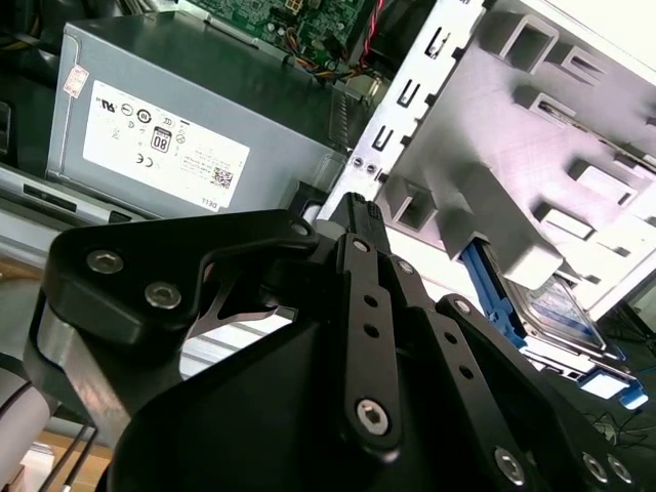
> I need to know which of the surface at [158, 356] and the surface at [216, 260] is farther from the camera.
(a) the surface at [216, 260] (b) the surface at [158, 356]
(a)
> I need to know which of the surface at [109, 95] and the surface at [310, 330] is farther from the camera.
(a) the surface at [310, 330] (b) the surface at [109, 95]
(b)
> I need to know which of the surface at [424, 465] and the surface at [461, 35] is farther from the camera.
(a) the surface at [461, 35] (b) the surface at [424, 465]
(a)
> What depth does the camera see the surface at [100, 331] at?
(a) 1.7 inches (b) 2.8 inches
(b)
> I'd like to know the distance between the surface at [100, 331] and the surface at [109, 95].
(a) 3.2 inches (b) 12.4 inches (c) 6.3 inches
(c)
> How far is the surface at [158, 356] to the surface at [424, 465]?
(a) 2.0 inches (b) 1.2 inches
(a)
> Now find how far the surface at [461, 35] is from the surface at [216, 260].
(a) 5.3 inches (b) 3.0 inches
(a)
